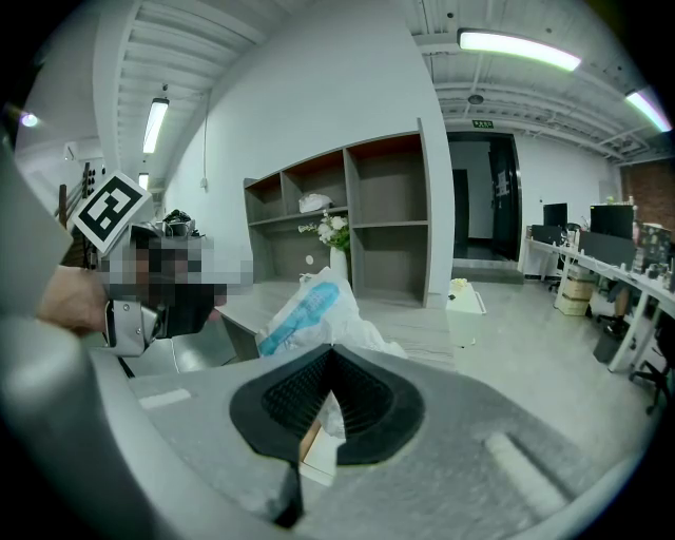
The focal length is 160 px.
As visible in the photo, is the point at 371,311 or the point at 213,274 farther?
the point at 371,311

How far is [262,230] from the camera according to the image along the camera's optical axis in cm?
87.6

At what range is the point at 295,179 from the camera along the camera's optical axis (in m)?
0.676

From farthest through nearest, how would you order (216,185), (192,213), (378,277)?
(192,213)
(216,185)
(378,277)

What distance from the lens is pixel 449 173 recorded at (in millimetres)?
426

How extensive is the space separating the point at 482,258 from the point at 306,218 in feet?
10.491

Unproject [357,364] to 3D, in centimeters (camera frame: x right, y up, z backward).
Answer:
(1.2, -5.2, -7.8)

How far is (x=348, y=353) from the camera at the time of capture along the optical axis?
91 mm

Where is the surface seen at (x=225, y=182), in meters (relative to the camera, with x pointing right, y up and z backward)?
(-0.901, 0.701, -1.060)

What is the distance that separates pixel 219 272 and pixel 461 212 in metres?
4.341

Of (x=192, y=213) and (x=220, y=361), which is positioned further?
(x=192, y=213)

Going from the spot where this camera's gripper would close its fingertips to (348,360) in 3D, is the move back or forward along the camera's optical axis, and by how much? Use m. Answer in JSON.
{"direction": "back", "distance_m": 0.021}

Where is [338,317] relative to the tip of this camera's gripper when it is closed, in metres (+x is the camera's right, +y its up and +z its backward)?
(0.009, 0.014, -0.016)

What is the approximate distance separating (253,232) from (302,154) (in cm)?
49.2

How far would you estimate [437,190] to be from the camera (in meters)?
0.464

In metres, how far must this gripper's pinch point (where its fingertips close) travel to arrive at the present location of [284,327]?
0.042

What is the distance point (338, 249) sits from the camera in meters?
0.626

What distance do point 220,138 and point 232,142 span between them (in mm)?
277

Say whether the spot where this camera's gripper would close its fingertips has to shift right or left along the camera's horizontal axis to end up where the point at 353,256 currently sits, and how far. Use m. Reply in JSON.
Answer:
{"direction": "right", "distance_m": 0.071}

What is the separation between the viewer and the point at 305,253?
819mm

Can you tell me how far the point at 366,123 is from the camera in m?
0.498

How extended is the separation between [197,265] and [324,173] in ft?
2.204

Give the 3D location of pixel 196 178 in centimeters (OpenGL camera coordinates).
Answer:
(-161.3, 104.6, -135.7)

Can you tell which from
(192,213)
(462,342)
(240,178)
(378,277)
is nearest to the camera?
(378,277)

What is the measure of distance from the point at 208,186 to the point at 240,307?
4.797ft

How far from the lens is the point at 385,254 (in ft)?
2.019
